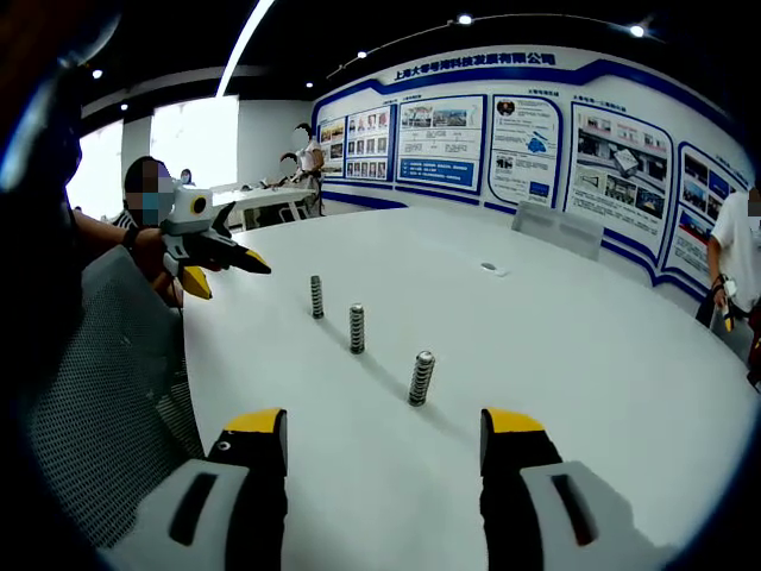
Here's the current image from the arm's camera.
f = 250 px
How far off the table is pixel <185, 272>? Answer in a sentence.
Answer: Its height is 0.098 m.
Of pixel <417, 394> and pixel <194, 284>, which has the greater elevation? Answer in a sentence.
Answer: Pixel <194, 284> is higher.
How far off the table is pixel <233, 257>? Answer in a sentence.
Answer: Its height is 0.081 m.
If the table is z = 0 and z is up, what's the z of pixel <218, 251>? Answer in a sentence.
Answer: Its height is 0.092 m.
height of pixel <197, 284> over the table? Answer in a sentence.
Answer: Its height is 0.086 m.
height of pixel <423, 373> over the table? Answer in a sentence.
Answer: Its height is 0.044 m.
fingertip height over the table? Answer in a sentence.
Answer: The tips are 0.077 m up.
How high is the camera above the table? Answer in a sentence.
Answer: The camera is at 0.190 m.
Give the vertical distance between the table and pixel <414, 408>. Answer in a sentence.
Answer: Its height is 0.000 m.
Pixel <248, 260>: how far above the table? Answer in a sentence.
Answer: It's 0.074 m up.
